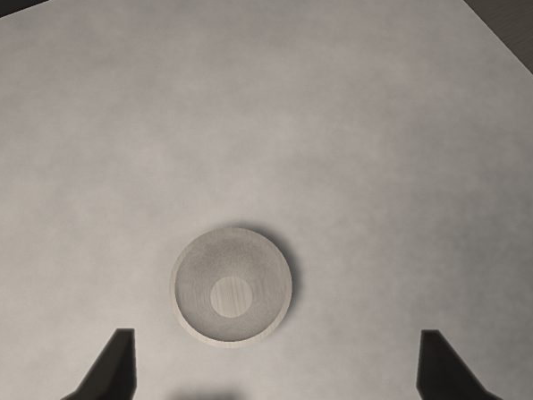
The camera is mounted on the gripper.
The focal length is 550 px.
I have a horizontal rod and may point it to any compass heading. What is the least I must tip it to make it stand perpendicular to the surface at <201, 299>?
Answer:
44°
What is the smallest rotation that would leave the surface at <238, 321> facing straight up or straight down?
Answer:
45°
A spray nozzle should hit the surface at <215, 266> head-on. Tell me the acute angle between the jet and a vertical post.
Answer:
47°
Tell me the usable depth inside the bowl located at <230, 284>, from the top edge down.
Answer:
39 mm
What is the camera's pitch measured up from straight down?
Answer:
24°
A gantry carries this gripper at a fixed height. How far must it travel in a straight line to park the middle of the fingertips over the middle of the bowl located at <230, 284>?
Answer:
105 mm
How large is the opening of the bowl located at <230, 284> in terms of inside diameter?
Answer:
92 mm
